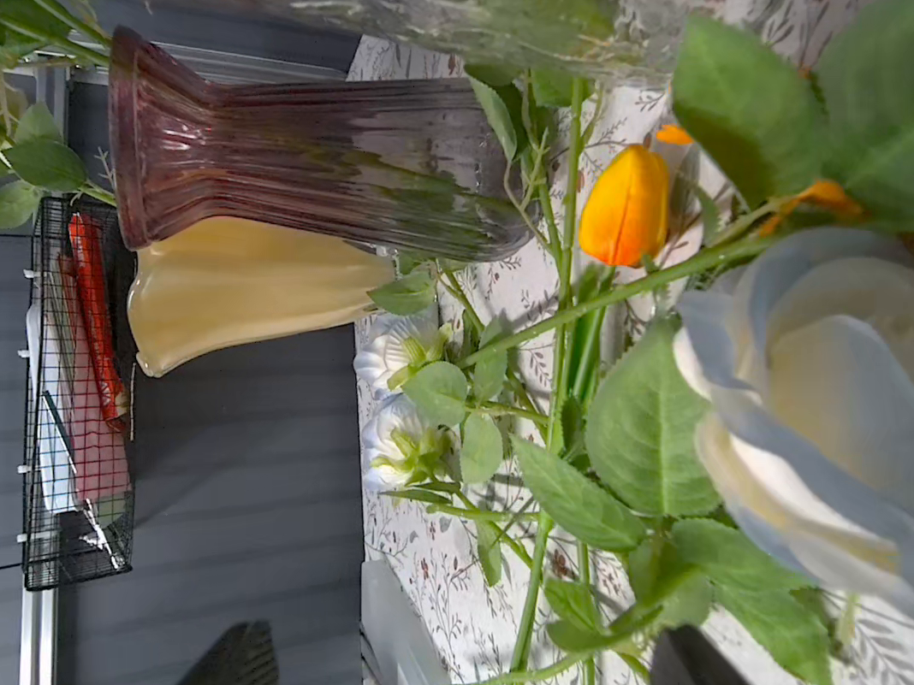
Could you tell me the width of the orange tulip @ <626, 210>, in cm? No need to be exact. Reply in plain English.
I'd estimate 3 centimeters.
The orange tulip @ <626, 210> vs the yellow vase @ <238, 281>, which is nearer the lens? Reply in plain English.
The orange tulip sits closer.
